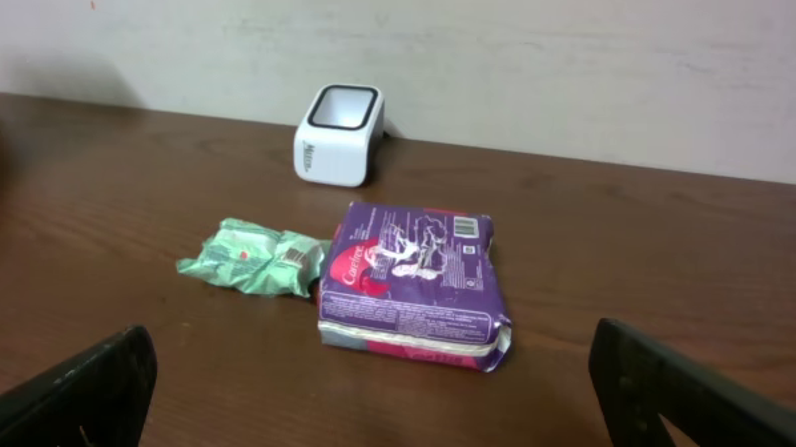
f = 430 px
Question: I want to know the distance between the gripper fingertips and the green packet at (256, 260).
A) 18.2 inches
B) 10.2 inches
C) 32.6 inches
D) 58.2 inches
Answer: B

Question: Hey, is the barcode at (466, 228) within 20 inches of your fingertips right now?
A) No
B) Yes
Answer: B

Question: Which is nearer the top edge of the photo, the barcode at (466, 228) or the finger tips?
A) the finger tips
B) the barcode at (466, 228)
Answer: B

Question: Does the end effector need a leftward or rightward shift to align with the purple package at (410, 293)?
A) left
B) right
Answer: B

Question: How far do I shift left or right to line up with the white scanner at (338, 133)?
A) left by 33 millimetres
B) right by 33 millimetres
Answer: A

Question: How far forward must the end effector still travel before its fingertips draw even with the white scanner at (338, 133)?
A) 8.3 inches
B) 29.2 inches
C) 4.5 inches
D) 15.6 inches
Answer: D

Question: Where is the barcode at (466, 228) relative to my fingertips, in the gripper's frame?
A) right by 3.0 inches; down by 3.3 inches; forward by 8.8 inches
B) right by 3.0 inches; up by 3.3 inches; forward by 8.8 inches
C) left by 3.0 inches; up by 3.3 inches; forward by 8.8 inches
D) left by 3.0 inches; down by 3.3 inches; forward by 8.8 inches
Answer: A

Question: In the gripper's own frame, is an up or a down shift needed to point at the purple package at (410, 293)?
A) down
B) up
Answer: A

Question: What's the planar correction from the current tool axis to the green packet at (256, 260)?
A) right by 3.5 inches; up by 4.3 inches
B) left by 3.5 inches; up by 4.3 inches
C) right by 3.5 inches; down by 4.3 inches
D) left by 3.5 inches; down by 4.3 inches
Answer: D

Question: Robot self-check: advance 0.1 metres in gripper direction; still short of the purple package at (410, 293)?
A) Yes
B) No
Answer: A

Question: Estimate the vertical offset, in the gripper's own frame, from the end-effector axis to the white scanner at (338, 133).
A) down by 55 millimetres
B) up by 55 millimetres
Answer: A

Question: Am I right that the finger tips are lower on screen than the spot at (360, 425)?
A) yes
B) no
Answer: B

